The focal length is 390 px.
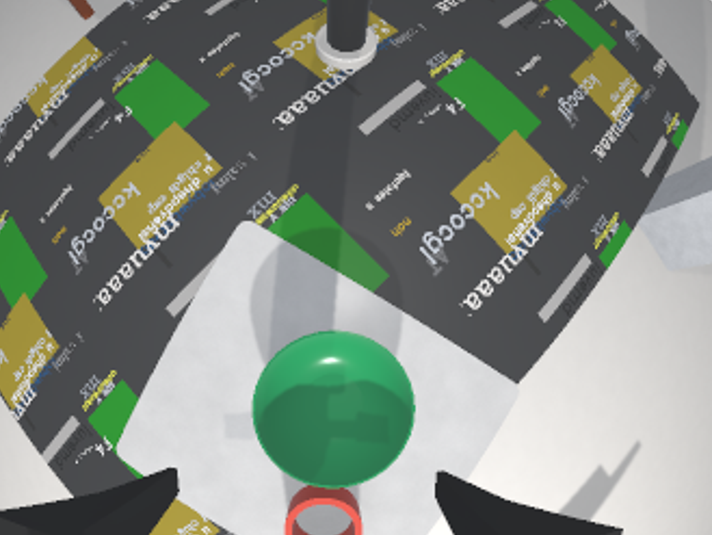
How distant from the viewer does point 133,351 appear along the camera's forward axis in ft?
1.461

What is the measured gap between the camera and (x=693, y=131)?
1622mm

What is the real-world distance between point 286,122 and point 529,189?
34.7cm

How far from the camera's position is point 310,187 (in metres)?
0.493

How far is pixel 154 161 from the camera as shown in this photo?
48.5 centimetres

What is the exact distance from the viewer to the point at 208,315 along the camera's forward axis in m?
0.460

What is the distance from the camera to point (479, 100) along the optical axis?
20.96 inches

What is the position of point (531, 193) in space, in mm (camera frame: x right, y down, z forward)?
(249, -108, 516)

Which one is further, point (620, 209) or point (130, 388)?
point (620, 209)

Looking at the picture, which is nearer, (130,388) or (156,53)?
(130,388)

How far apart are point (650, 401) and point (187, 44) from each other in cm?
204.5

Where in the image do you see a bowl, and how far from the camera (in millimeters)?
(334,410), 450 millimeters

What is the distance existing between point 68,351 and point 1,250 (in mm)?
227

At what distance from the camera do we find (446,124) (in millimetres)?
521

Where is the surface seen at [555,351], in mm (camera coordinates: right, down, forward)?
(776, 305, 1363)

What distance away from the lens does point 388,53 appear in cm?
53.4

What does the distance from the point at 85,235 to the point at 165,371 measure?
23.2 centimetres
